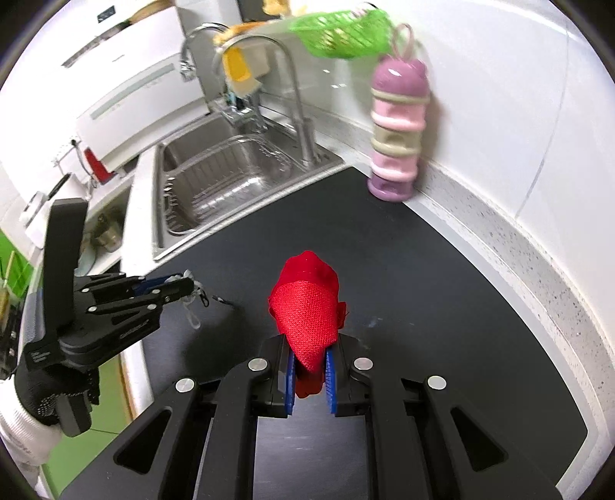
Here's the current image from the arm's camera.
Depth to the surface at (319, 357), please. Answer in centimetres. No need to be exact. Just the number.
9
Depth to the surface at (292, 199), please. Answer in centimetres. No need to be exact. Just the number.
38
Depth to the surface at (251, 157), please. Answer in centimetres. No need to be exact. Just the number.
61
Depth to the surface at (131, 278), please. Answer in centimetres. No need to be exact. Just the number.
18
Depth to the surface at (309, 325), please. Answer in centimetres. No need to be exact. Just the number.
9
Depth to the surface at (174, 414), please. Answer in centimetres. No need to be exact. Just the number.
5
